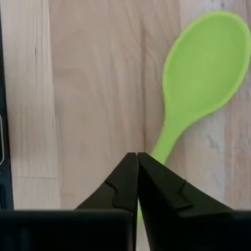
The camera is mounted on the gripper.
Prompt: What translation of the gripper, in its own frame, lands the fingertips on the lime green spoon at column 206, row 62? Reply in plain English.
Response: 0.046 meters to the right, 0.040 meters up and 0.049 meters forward to reach the lime green spoon at column 206, row 62.

